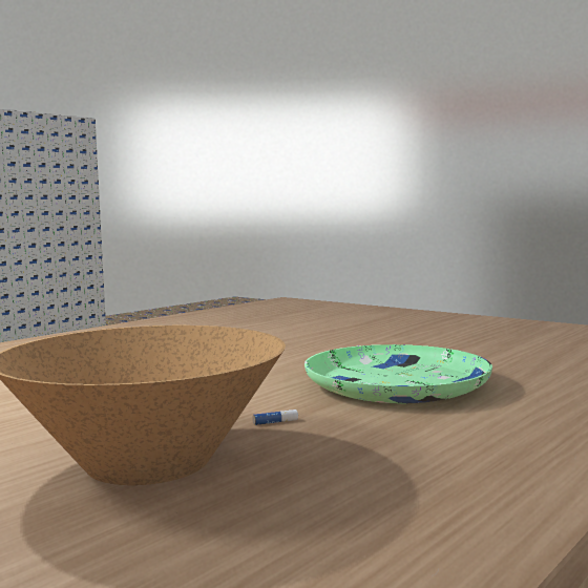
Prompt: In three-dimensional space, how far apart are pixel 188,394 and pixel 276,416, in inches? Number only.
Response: 8

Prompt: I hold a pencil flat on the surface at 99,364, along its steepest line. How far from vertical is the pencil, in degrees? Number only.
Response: 35

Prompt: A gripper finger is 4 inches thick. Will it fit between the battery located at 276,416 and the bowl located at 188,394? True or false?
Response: False

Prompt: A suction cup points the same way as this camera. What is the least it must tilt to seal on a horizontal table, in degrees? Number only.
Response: 83

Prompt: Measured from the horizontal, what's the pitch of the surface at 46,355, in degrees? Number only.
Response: 56

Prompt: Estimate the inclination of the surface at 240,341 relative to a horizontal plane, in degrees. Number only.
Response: 56

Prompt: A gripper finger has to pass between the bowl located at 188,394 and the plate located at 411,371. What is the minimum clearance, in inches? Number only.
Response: 5

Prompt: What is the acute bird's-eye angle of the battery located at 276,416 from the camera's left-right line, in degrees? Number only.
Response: 19

